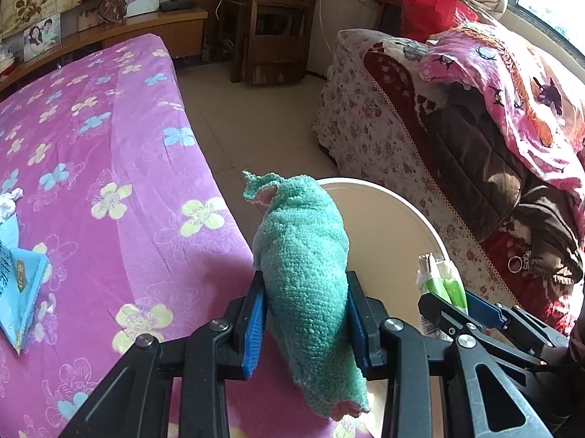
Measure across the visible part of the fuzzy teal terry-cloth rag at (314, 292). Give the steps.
Actual span ≈ 3.4 cm
Edge pixels: (266, 299), (347, 288)
Span in pixels = √((347 − 266)² + (299 − 288)²) = 82 px
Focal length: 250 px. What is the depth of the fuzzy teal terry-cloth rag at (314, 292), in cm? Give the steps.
Depth = focal length × actual span ÷ span in pixels = 250 × 3.4 ÷ 82 = 10.4 cm
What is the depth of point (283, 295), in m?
0.10
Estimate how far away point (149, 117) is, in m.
0.22
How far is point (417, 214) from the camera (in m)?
0.34
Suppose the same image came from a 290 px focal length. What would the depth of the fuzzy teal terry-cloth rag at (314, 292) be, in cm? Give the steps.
Depth = focal length × actual span ÷ span in pixels = 290 × 3.4 ÷ 82 = 12.0 cm
